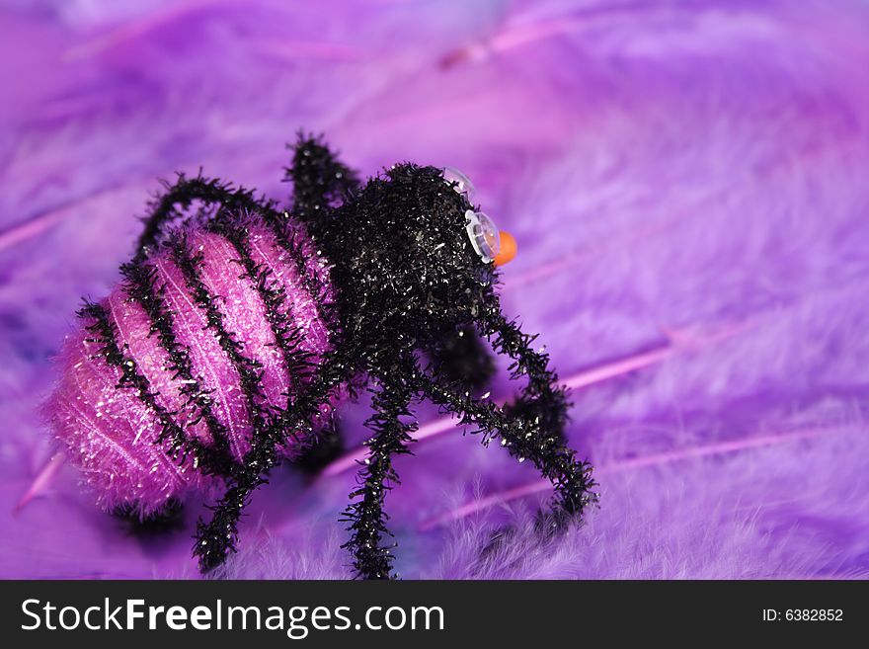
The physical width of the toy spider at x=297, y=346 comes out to 2.6 inches.
